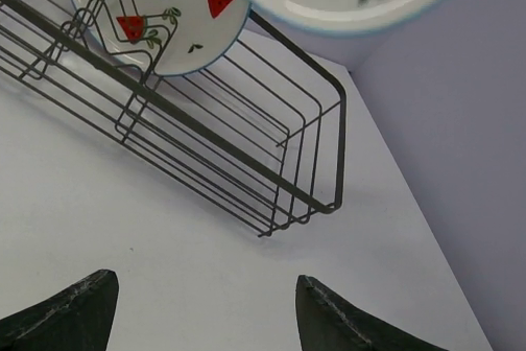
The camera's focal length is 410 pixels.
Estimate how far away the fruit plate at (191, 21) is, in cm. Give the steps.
Physical size ≈ 17.7 cm
Opposite edges: (89, 29), (241, 29)
Apparent size = 241 - 89 = 152 px
Depth = focal length * physical size / apparent size = 410 * 17.7 / 152 = 47.7 cm
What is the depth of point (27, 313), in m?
0.101
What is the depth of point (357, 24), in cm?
28.7
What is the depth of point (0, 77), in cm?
39.0
